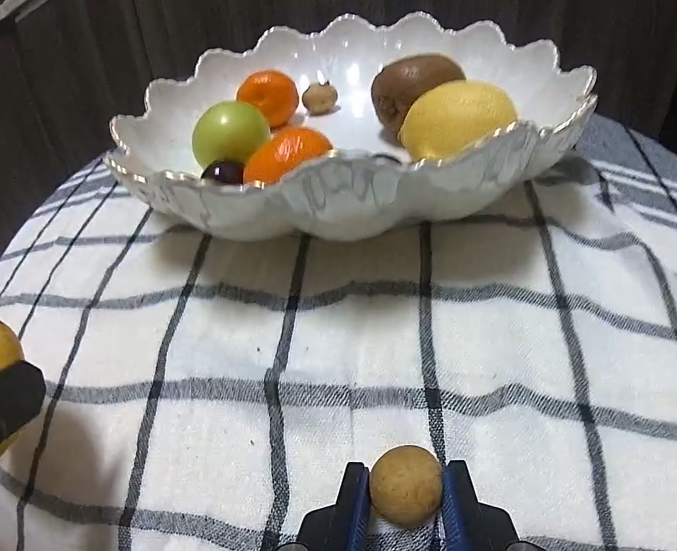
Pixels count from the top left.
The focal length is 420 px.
How far is point (381, 380) from me, looking through this camera? Measure in centimetres. 14.9 cm
Who's farther from the camera here, point (474, 28) or point (617, 162)? Point (474, 28)
So which is further, point (674, 541) or point (458, 68)? Point (458, 68)
depth from camera for point (252, 265)
Measure in centimetres. 20.5 cm
What distance separates point (669, 297) from the camera? Measure in centimetres. 15.2 cm
Taking depth into account, what's the distance between point (252, 265) and point (474, 28)? Measure in centimetres. 25.7 cm
